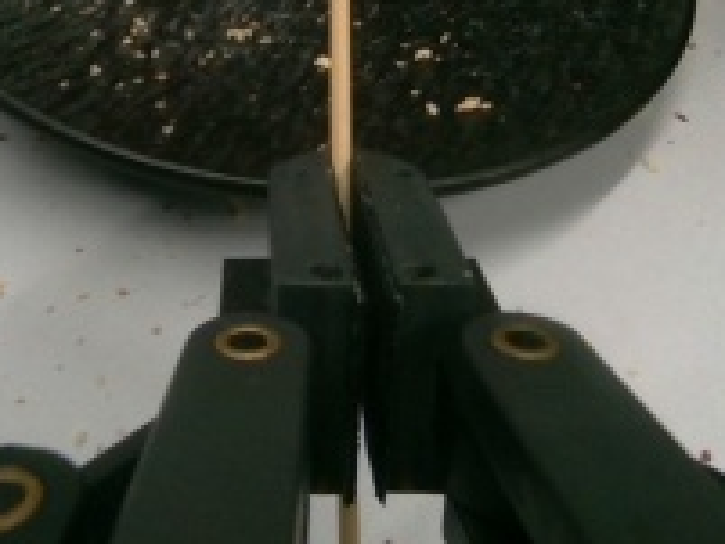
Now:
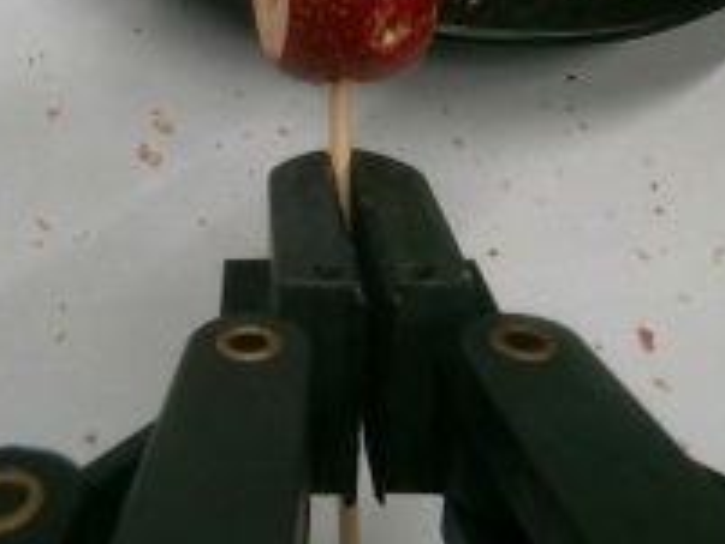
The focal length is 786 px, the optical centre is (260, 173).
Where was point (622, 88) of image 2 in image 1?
[496, 226]
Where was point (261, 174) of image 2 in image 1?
[92, 343]
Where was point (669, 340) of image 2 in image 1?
hidden
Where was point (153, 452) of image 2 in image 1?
on the gripper
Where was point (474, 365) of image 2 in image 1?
on the gripper
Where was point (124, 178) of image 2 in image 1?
out of view
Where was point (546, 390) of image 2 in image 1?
on the gripper
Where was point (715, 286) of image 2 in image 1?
hidden
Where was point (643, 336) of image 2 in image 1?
hidden
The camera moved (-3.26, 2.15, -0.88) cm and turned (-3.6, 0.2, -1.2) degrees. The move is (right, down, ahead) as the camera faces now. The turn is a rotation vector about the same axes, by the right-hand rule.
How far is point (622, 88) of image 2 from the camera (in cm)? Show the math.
In image 1: (496, 226)
Lens distortion: small
Without the rotation = (496, 226) rotated by (3.6, -0.2, 1.2) degrees = (492, 181)
Disparity in x = 492 − 622 = -130 px
Pixels from centre = 492 − 260 = 232 px
Depth = (focal length × move right − pixels from centre × move ahead) / disparity = (786 × (-3.26) − 232 × (-0.88)) / (-130) = (-2562.36 − (-204.16)) / (-130) = -2358.2 / (-130) = 18.1 cm
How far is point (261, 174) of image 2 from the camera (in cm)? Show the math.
In image 1: (92, 343)
Lens distortion: small
Without the rotation = (92, 343) rotated by (3.6, -0.2, 1.2) degrees = (88, 289)
Disparity in x = 88 − 261 = -173 px
Pixels from centre = 88 − 260 = -172 px
Depth = (focal length × move right − pixels from centre × move ahead) / disparity = (786 × (-3.26) − (-172) × (-0.88)) / (-173) = (-2562.36 − 151.36) / (-173) = -2713.72 / (-173) = 15.7 cm
